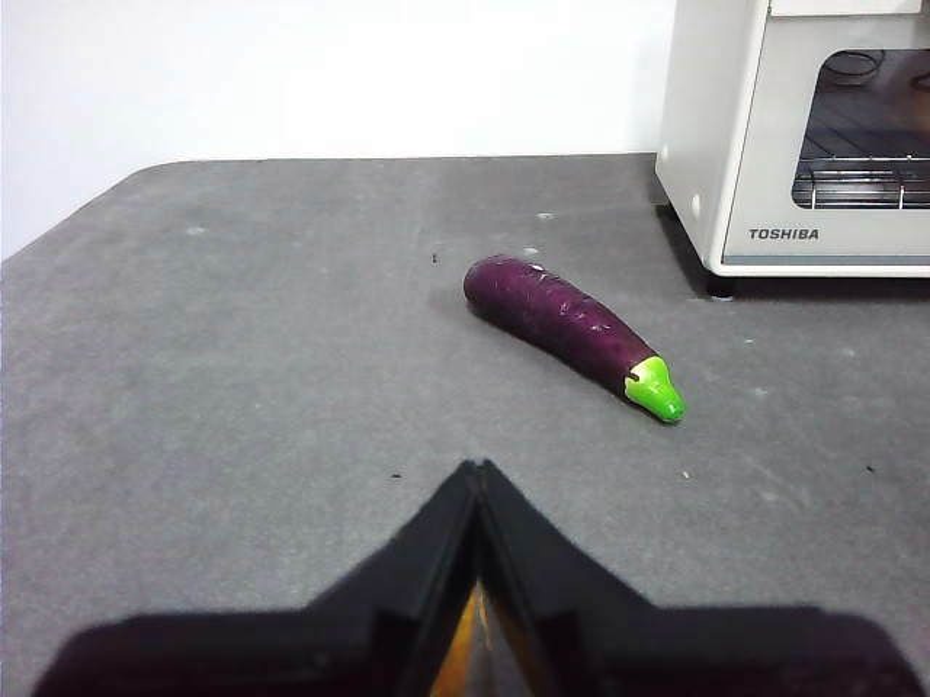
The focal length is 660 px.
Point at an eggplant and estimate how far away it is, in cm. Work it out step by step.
Location: (560, 314)
Opposite edges: (564, 363), (598, 302)
Span in pixels = √((598 − 564)² + (363 − 302)²) = 70 px
Physical span ≈ 3.9 cm
Depth = focal length × physical span ÷ span in pixels = 660 × 3.9 ÷ 70 = 36.8 cm
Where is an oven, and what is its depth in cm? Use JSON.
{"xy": [727, 145], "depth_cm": 38.5}
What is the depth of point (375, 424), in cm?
33.7
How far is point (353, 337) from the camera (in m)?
0.411
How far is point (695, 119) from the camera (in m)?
0.455
